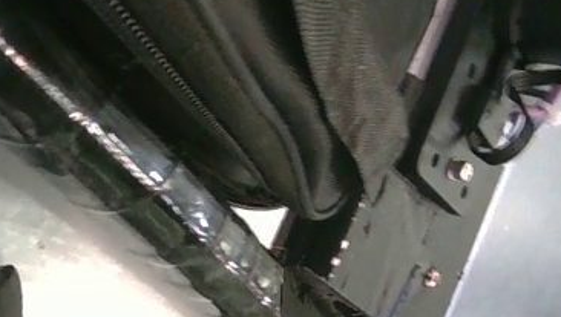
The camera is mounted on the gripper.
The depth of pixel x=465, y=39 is 11 in.
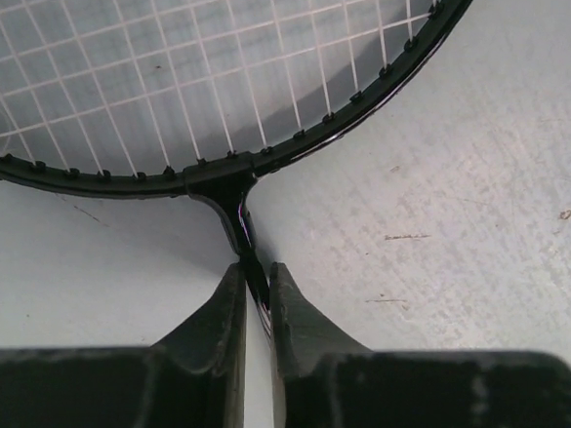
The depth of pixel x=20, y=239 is 5 in.
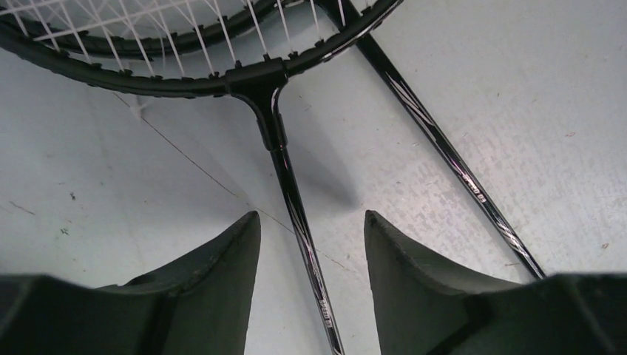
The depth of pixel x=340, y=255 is 7 in.
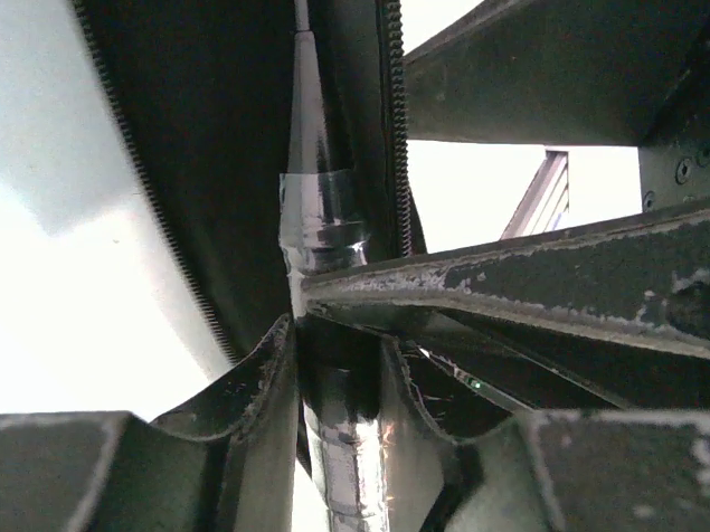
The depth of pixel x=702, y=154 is 4 in.
